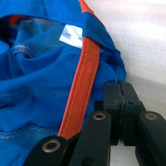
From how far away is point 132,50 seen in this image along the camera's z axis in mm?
128

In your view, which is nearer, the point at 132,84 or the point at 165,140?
the point at 165,140

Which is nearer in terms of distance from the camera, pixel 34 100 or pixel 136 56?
pixel 136 56

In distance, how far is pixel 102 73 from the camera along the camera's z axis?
11.5 centimetres

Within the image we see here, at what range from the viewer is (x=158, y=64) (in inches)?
4.56

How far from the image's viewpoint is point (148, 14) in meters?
0.125

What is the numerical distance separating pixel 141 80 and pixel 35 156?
0.318ft

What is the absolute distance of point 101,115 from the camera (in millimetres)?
74

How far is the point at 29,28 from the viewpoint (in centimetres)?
17.8

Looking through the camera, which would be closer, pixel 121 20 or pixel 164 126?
pixel 164 126

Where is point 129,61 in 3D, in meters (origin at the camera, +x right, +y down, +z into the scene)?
(0.039, -0.019, 0.125)

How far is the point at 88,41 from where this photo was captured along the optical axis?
0.102 metres

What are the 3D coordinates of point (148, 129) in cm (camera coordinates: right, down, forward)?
(2.7, 1.9, 5.9)

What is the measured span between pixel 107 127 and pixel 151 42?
0.092 meters

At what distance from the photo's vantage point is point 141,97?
119mm

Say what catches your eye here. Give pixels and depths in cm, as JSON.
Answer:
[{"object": "white label", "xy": [72, 35], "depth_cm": 14.5}]

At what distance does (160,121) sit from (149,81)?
2.37 inches

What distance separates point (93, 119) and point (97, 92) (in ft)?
0.157
